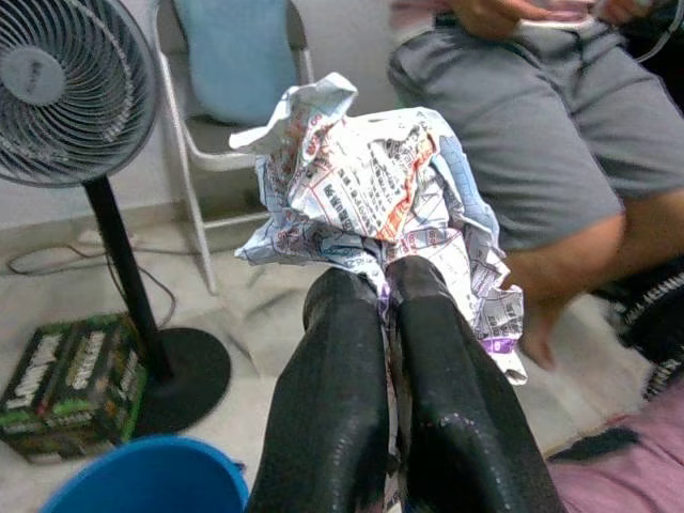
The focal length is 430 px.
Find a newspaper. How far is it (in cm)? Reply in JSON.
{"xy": [364, 191], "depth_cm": 9.3}
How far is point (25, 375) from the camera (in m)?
0.80
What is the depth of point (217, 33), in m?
1.10
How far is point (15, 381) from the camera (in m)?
0.79
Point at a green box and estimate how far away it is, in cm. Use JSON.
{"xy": [70, 405], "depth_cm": 74.3}
